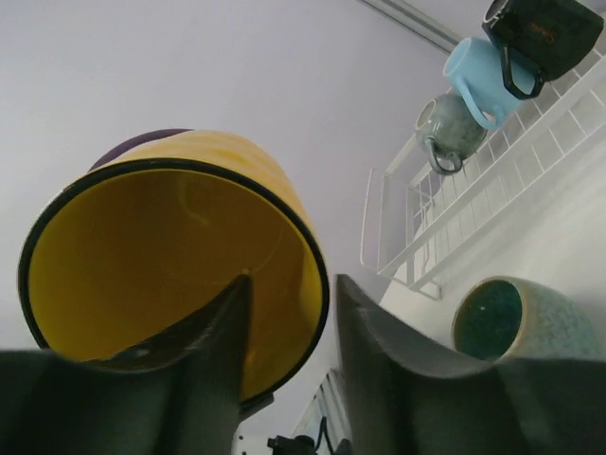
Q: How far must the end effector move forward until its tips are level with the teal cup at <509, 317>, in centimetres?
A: Approx. 10.0 centimetres.
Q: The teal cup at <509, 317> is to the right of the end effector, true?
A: Yes.
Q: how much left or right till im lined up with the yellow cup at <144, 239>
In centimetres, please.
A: Left: 6.8 centimetres.
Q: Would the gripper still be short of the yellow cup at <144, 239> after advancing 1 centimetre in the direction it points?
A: Yes.
